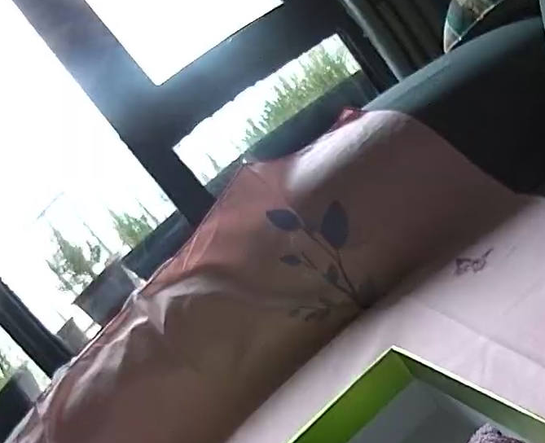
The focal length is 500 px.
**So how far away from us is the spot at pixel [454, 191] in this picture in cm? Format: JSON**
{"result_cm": 66}

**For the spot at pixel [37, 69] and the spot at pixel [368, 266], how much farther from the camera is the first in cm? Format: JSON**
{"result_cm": 64}

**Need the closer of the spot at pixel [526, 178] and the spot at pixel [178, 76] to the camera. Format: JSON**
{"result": "spot at pixel [526, 178]"}

